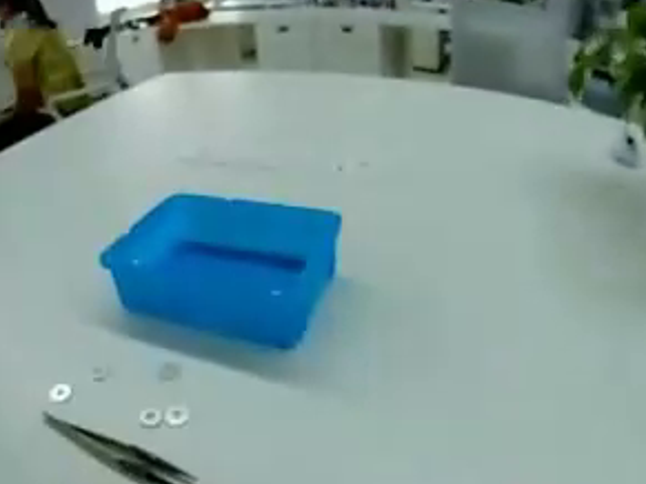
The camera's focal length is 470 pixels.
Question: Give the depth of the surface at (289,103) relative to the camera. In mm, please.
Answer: 883 millimetres or so.

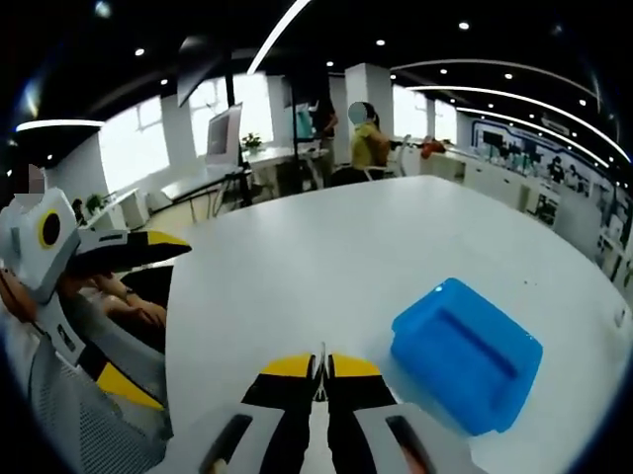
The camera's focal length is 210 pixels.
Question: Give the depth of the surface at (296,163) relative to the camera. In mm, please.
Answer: 1713 millimetres or so.

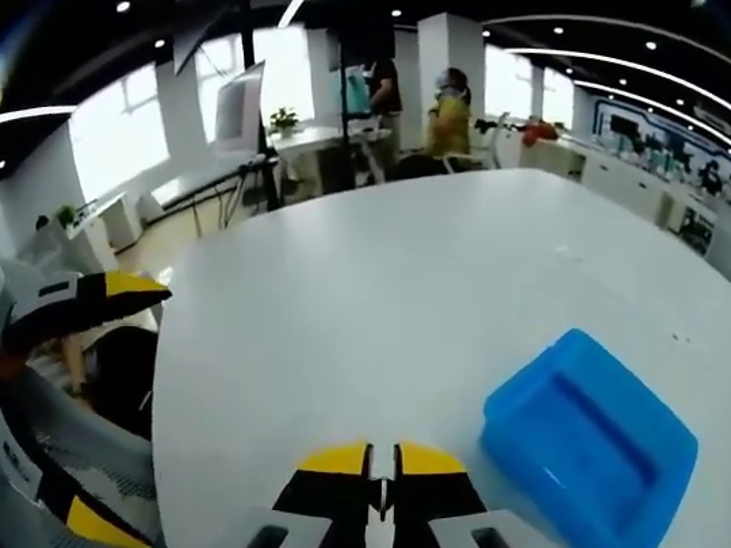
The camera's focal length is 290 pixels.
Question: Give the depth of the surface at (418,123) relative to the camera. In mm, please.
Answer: 4142 millimetres or so.

